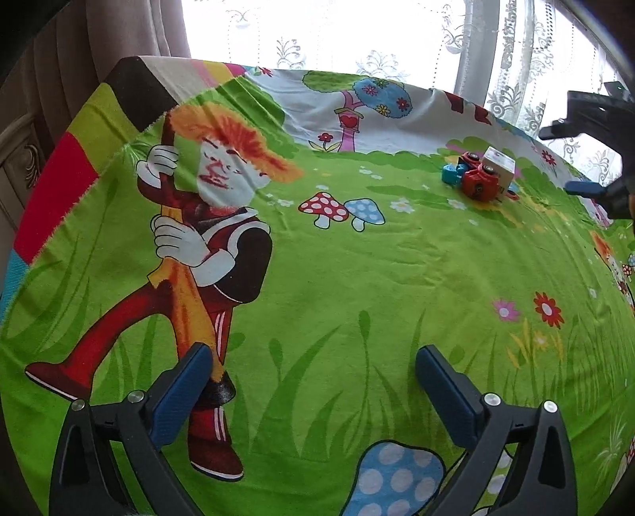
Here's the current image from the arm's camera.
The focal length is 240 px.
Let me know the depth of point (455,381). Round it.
8 cm
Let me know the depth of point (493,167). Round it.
19 cm
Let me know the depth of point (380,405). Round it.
10 cm
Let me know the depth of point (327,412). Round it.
10 cm
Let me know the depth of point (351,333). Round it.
12 cm
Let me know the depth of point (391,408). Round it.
10 cm
